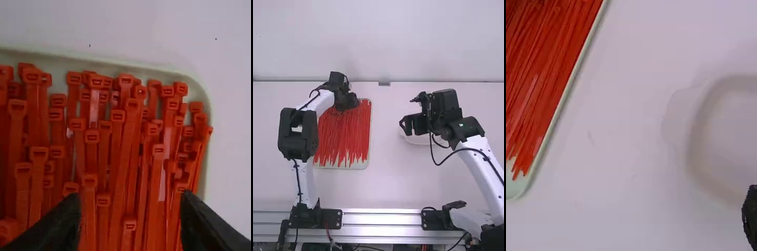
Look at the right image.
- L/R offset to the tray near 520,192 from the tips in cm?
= left: 11.5
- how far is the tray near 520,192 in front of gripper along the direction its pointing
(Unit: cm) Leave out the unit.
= 20.9
